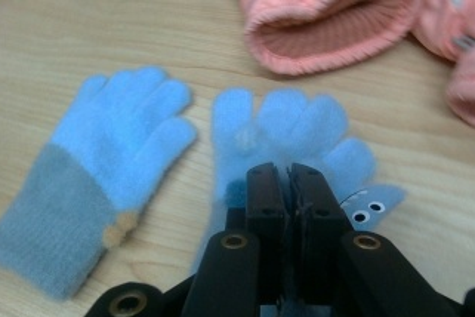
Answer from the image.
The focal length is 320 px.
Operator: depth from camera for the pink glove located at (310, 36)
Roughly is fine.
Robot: ~18 centimeters
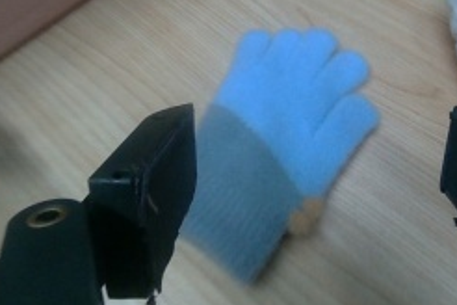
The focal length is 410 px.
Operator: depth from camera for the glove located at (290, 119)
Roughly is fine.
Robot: ~19 centimeters
